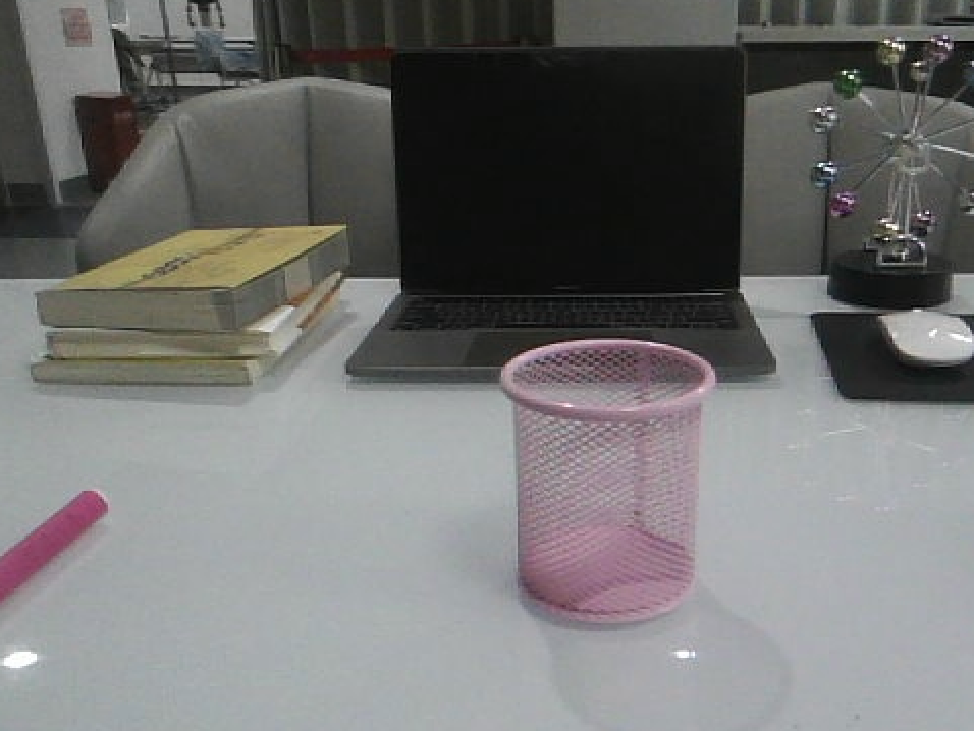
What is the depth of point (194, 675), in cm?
39.5
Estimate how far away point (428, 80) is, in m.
0.851
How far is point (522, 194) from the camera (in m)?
0.869
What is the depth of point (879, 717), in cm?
36.8
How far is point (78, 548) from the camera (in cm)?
48.6
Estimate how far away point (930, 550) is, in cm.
48.6
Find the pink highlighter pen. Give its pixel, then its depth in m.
(92, 505), 0.497 m
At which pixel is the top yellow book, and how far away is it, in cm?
(217, 284), 68.7 cm
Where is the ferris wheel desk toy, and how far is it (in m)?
(928, 125), 1.121 m
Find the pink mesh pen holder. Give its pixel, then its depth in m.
(610, 432), 0.385 m
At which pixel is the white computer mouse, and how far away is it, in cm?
(917, 339), 70.5 cm
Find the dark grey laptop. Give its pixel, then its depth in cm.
(547, 194), 86.9 cm
